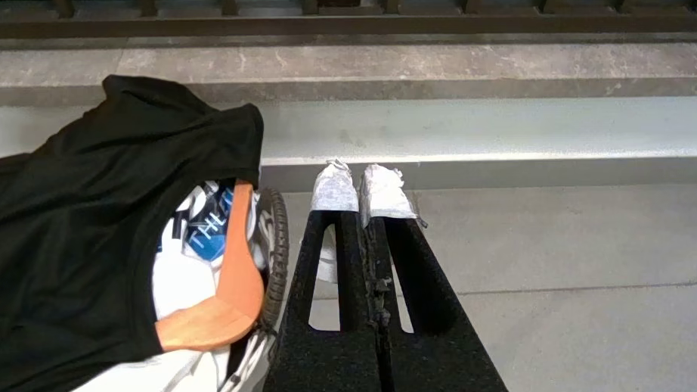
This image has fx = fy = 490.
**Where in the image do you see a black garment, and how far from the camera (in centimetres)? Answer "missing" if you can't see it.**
<17, 251>, 40.1 centimetres

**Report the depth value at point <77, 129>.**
It's roughly 51.4 centimetres from the lens.

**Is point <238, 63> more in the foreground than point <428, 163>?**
yes

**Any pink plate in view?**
no

